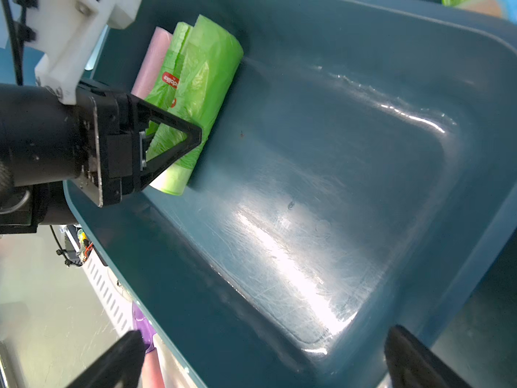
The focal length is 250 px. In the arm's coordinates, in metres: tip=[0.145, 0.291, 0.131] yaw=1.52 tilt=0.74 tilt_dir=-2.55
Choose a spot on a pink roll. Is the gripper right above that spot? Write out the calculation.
Pink roll: pixel (150, 67)
Going straight down, the gripper lands at: (331, 291)
Error right in the picture ≈ -0.176 m
Error up in the picture ≈ 0.210 m
Picture right, in the arm's axes = (cos(yaw), sin(yaw)) = (cos(1.52), sin(1.52)) = (0.051, 0.999)
Picture up, in the arm's axes = (-sin(yaw), cos(yaw)) = (-0.999, 0.051)
Move = error right × picture right + error up × picture up = -0.176 × (0.051, 0.999) + 0.210 × (-0.999, 0.051) = (-0.219, -0.165) m
Goal = tip + move = (0.145, 0.291) + (-0.219, -0.165) = (-0.074, 0.126) m
Distance to move = √((-0.219)² + (-0.165)²) = 0.274 m
Lined up (within 0.02 m)? 0.274 ≥ 0.02, so no
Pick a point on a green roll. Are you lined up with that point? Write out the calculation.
Green roll: pixel (214, 52)
Going straight down, the gripper lands at: (331, 291)
Error right in the picture ≈ -0.087 m
Error up in the picture ≈ 0.193 m
Picture right, in the arm's axes = (cos(yaw), sin(yaw)) = (cos(1.52), sin(1.52)) = (0.051, 0.999)
Picture up, in the arm's axes = (-sin(yaw), cos(yaw)) = (-0.999, 0.051)
Move = error right × picture right + error up × picture up = -0.087 × (0.051, 0.999) + 0.193 × (-0.999, 0.051) = (-0.197, -0.077) m
Goal = tip + move = (0.145, 0.291) + (-0.197, -0.077) = (-0.052, 0.214) m
Distance to move = √((-0.197)² + (-0.077)²) = 0.212 m
Lined up (within 0.02 m)? 0.212 ≥ 0.02, so no
